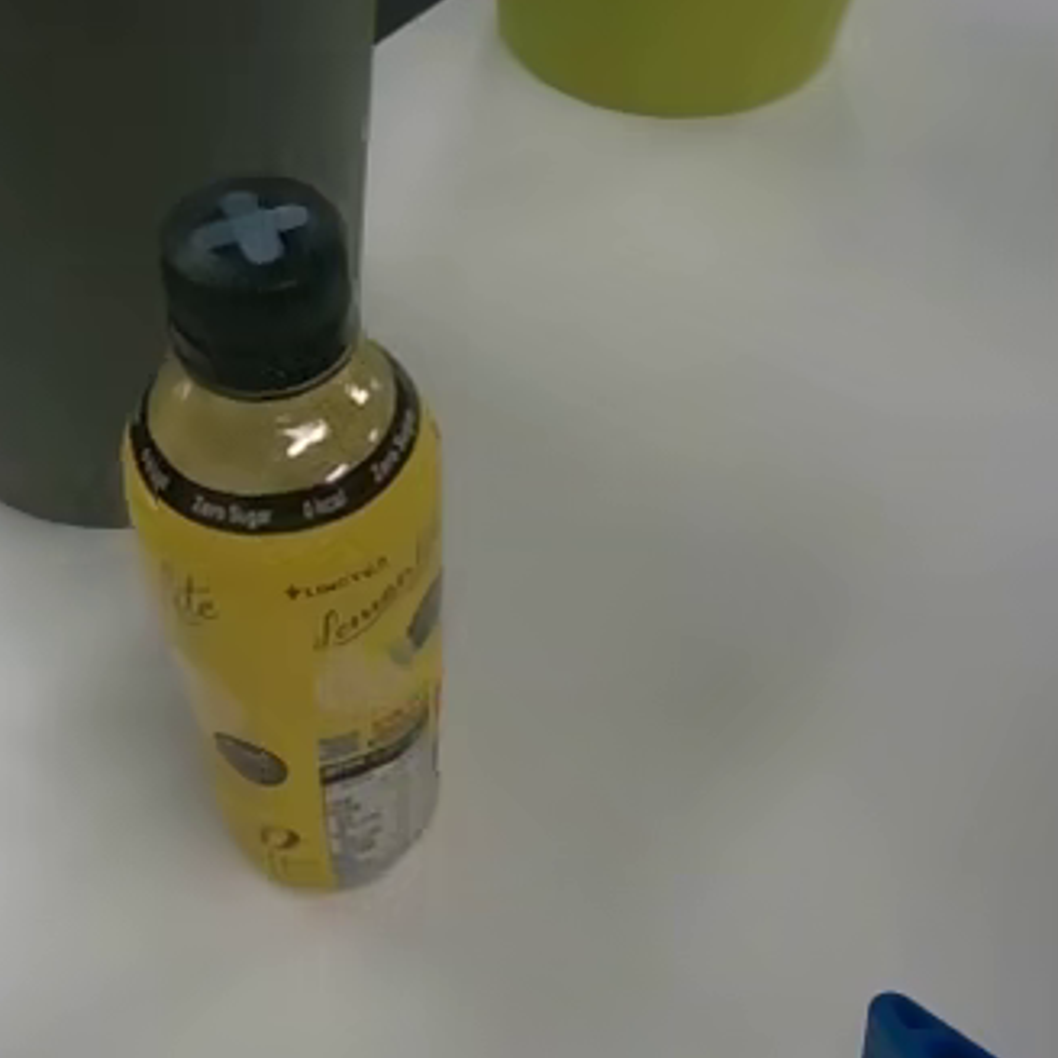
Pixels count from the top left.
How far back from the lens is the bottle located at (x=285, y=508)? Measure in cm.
22.6 centimeters
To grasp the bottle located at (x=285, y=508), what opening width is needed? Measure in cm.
5.7 centimeters
